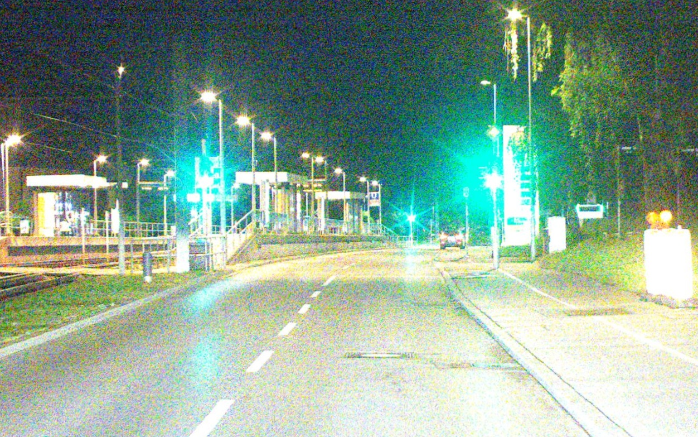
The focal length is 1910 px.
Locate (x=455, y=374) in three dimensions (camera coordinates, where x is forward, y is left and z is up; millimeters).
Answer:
(19536, -1088, -1582)

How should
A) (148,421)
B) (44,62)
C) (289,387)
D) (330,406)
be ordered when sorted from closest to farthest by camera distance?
(148,421) < (330,406) < (289,387) < (44,62)

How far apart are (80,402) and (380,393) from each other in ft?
9.05

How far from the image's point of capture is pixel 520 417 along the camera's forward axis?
15319 mm

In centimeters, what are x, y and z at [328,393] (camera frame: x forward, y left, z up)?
(1719, 18, -157)

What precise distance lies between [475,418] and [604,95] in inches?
1815

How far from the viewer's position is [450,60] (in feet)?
253

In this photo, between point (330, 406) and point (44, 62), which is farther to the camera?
point (44, 62)

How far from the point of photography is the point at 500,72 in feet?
251

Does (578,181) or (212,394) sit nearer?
(212,394)

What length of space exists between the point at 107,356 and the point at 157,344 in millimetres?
2379

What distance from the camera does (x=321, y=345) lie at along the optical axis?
24.0 metres

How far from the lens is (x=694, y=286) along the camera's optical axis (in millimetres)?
28958

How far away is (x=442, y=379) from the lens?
1864cm

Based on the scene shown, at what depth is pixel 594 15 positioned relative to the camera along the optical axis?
202ft

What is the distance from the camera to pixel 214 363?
20631mm

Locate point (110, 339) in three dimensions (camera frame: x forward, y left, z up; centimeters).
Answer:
(2501, 311, -156)

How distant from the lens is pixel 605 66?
62512mm

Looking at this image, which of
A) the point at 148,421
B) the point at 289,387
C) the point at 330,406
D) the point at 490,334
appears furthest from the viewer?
the point at 490,334

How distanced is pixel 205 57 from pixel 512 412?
3321 centimetres

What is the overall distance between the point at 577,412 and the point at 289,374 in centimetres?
445

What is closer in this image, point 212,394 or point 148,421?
point 148,421

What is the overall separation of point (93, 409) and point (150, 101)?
3253 cm
